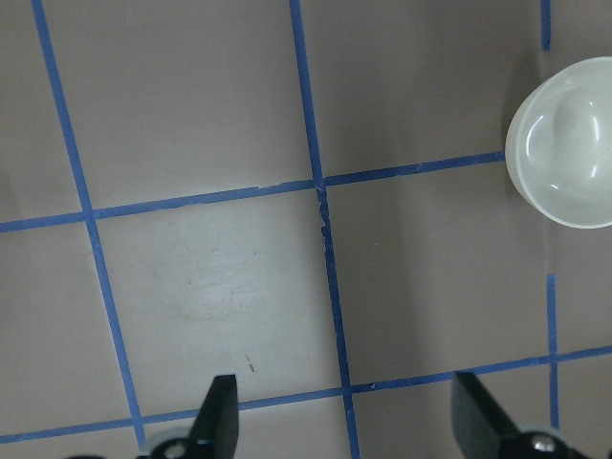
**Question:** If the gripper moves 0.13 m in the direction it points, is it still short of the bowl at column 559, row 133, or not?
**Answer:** Yes

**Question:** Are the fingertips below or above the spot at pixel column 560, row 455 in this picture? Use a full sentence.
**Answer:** The fingertips appear above the spot at pixel column 560, row 455 in the picture.

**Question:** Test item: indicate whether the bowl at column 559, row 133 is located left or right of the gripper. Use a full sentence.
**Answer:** The side of the gripper that the bowl at column 559, row 133 is on is the right.

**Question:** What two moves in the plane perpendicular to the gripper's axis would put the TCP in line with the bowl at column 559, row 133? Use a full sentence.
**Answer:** Aligning the claw with the bowl at column 559, row 133 in the gripper's frame takes 0.245 m to the right and 0.124 m up.

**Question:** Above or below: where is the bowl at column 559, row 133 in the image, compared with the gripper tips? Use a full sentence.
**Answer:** In the image, the bowl at column 559, row 133 is above the gripper tips.

